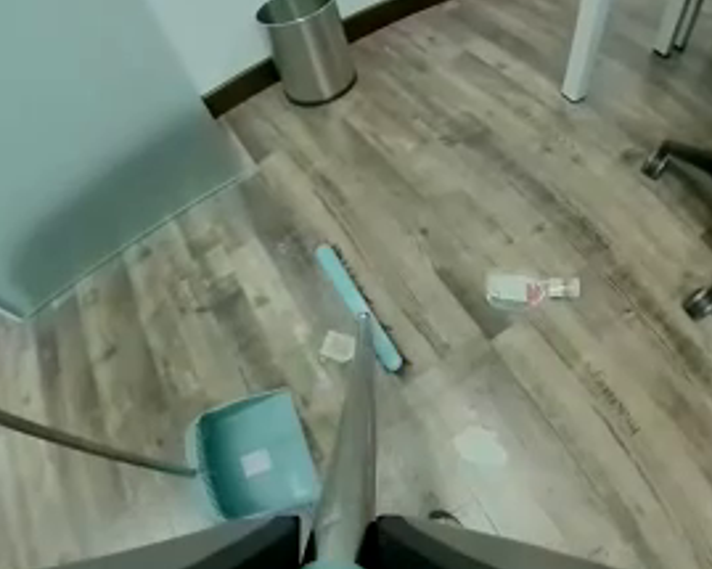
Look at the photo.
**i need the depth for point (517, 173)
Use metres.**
~0.970 meters

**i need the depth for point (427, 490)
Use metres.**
~0.685 meters

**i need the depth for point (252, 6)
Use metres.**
~1.112 meters

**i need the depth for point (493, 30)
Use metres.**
~1.270 meters

